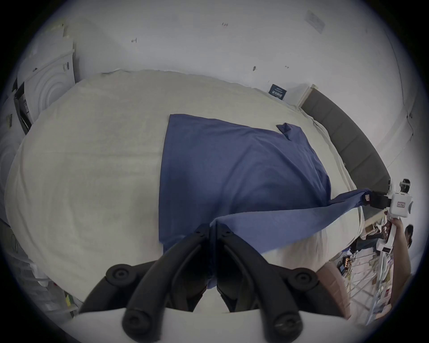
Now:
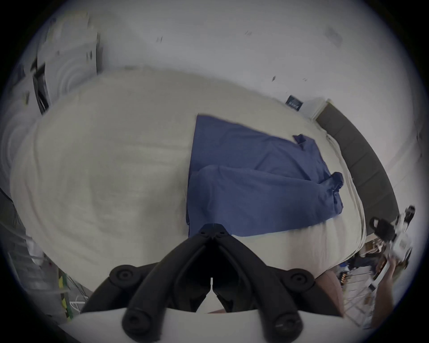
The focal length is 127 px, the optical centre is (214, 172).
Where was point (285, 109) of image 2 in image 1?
[267, 99]
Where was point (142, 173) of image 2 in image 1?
[115, 186]
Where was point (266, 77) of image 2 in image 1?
[246, 68]
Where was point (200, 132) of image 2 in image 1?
[172, 134]
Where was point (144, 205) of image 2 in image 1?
[119, 219]
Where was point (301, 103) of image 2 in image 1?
[284, 91]
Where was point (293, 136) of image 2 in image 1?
[277, 126]
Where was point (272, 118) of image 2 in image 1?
[254, 109]
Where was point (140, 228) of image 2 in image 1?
[118, 243]
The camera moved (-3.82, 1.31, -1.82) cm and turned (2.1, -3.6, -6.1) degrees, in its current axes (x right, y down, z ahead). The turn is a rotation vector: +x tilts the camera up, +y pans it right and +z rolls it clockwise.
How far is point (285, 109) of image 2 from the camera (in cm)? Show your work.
In image 1: (267, 99)
Lens distortion: too large to triangulate
Depth by eye ≈ 74.1 cm
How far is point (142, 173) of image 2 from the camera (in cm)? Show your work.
In image 1: (115, 186)
Lens distortion: too large to triangulate
Depth by eye ≈ 21.7 cm
